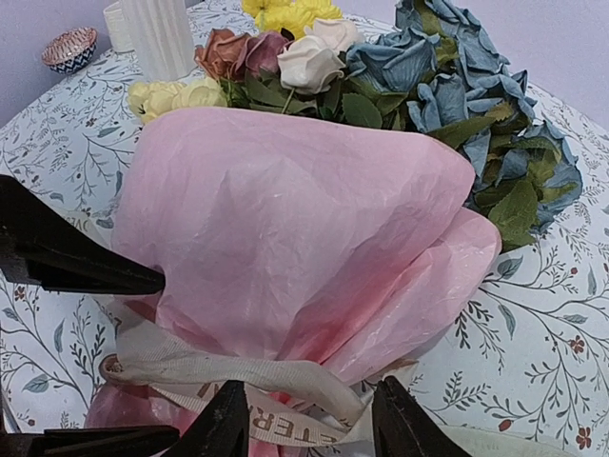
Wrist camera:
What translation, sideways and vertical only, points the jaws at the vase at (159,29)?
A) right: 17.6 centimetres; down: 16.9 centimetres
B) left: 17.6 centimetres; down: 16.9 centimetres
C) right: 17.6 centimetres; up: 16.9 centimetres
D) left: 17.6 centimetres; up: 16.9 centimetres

D)

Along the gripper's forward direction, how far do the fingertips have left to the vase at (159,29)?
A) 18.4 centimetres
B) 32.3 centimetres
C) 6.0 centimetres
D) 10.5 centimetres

B)

